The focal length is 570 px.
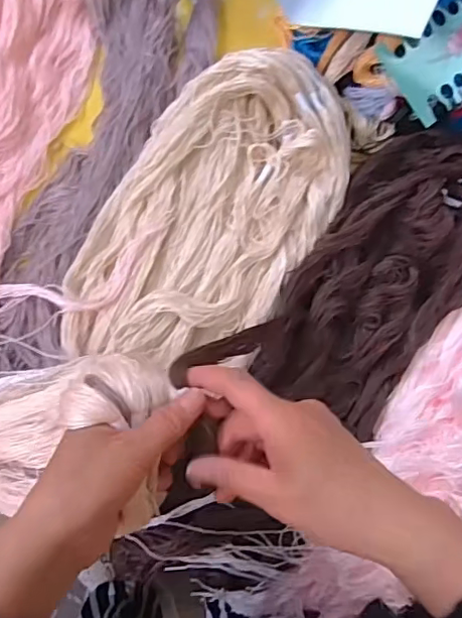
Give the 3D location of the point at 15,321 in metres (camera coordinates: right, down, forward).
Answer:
(-0.183, 0.012, 0.481)

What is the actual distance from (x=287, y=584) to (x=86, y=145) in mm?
431

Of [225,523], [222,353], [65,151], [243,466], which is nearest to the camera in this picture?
[243,466]

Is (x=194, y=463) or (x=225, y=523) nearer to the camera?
(x=194, y=463)

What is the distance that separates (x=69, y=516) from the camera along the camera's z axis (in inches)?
11.53

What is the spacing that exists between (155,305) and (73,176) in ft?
0.47

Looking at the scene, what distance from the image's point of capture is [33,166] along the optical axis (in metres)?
0.52

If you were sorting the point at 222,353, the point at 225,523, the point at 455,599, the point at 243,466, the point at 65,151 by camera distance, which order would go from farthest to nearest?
the point at 65,151 → the point at 225,523 → the point at 222,353 → the point at 243,466 → the point at 455,599

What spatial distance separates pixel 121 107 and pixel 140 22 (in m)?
0.09

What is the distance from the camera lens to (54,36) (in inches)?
20.81

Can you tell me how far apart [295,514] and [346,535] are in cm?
3.0

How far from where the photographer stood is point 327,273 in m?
0.51

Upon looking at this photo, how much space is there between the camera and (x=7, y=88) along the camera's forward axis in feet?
1.68

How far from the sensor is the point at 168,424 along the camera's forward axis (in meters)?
0.34

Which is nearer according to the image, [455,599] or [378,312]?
[455,599]

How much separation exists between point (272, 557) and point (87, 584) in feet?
2.52

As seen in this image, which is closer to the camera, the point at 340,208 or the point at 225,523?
the point at 225,523

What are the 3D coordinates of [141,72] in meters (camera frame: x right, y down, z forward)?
(-0.081, -0.211, 0.527)

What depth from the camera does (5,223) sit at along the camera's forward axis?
1.664 ft

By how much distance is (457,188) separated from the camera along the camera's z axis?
538 millimetres

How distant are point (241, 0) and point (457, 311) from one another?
1.169 ft

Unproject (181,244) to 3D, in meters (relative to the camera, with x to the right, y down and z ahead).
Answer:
(-0.044, -0.055, 0.508)

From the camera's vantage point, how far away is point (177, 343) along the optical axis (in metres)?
0.49
